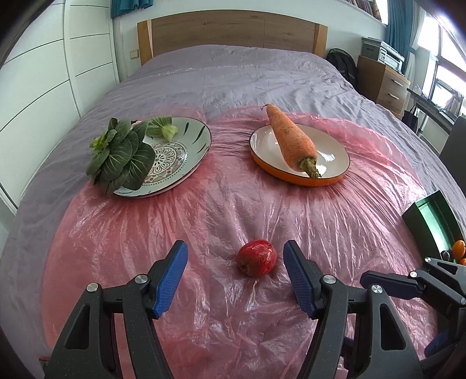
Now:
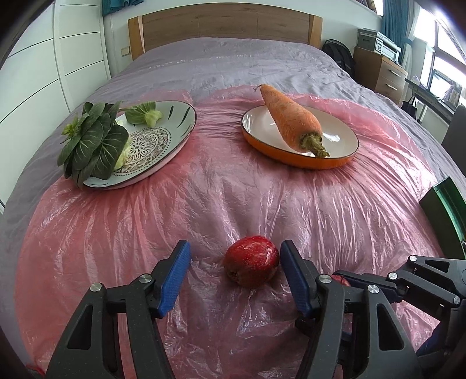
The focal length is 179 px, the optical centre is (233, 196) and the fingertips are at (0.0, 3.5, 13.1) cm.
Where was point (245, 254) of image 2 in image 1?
[252, 253]
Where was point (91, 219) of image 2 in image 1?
[123, 223]
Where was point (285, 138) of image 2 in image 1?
[286, 160]
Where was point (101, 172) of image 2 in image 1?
[130, 184]
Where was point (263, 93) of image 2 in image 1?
[268, 113]
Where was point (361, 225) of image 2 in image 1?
[343, 234]
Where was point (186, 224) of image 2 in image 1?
[207, 230]
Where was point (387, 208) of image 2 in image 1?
[368, 221]
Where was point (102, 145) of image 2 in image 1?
[131, 160]
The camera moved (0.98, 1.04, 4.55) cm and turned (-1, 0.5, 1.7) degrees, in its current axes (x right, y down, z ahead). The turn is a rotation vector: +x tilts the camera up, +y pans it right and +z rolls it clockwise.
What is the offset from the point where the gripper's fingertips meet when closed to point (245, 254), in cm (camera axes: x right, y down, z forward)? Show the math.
In image 1: (252, 253)
Lens distortion: small
Without the rotation = (252, 253) rotated by (1, -0.5, -1.7) degrees = (252, 249)
Disparity in x = 252 - 245 = 7 px, too small to triangulate
Depth by eye ~ 10.2 cm
Right of the camera = (x - centre x) * depth / focal length = (245 - 233) * 10.2 / 179 = 0.7 cm
Down from the camera = (y - centre y) * depth / focal length = (254 - 196) * 10.2 / 179 = 3.3 cm
Offset = (right, down, depth) - fingertips = (0.7, 3.3, 10.2) - (0.0, 3.5, 13.1) = (0.7, -0.2, -2.9) cm
Would the fingertips close on that exact spot? maybe
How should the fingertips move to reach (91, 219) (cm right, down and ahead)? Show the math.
In image 1: (123, 223)
Lens distortion: too large to triangulate
Depth by eye ~ 13.1 cm
Right of the camera ~ -13.7 cm
Down from the camera ~ 2.1 cm
Offset = (right, down, depth) - fingertips = (-13.7, 2.1, 13.1) - (0.0, 3.5, 13.1) = (-13.7, -1.4, 0.0) cm
Would the fingertips close on that exact spot? no
